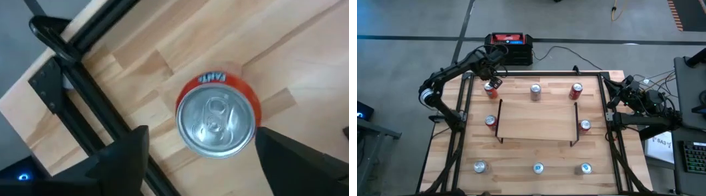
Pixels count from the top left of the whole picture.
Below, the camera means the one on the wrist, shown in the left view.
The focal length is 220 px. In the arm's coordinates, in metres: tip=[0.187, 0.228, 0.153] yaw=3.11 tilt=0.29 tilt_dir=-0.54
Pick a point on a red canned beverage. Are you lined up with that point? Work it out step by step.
Red canned beverage: at (218, 116)
Where the gripper would land: (218, 102)
Error right in the picture ~ -0.001 m
Error up in the picture ~ -0.012 m
Picture right, in the arm's axes = (cos(yaw), sin(yaw)) = (cos(3.11), sin(3.11)) = (-1.000, 0.032)
Picture up, in the arm's axes = (-sin(yaw), cos(yaw)) = (-0.032, -1.000)
Move = error right * picture right + error up * picture up = -0.001 * (-1.000, 0.032) + (-0.012) * (-0.032, -1.000) = (0.001, 0.012) m
New position = tip + move = (0.187, 0.228) + (0.001, 0.012) = (0.188, 0.240) m
Distance to move = sqrt(0.001**2 + 0.012**2) = 0.012 m
Lined up (within 0.02 m)? 0.012 < 0.02, so yes
